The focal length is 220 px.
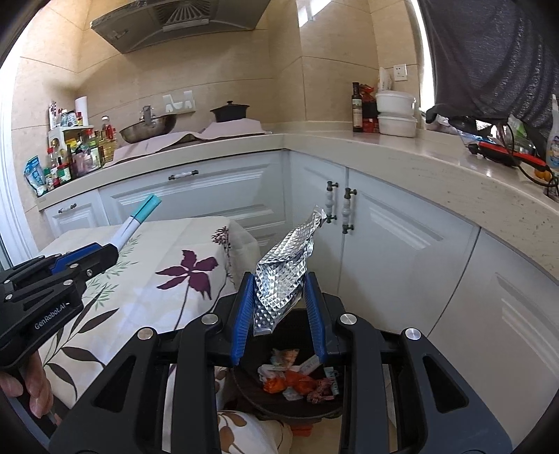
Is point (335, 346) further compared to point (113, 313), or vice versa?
point (113, 313)

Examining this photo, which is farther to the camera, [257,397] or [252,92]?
[252,92]

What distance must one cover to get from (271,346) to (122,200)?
759mm

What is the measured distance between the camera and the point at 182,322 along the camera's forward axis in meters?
0.24

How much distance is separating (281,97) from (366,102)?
1.641 feet

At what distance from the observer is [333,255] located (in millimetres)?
650

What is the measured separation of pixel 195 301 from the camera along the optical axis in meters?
0.28

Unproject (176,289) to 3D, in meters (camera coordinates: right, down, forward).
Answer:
(-0.162, 0.100, 0.299)

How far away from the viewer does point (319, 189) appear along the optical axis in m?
0.65

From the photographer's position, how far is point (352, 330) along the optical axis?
0.223 ft

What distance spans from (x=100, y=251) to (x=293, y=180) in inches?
30.82

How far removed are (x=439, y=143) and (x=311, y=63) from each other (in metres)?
0.64

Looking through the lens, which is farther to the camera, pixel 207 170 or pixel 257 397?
pixel 207 170

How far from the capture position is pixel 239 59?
3.381 ft

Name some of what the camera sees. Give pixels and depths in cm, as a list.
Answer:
- crumpled foil wrapper (283, 276): 11.8 cm
- dark trash bin (290, 405): 34.3 cm
- litter (297, 381): 38.4 cm
- white corner cabinets (402, 244): 35.9 cm

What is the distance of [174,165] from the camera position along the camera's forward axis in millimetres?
698

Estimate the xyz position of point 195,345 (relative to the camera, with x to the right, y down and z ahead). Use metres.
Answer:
(-0.028, 0.040, 0.060)

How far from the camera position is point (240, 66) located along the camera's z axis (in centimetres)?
105.7
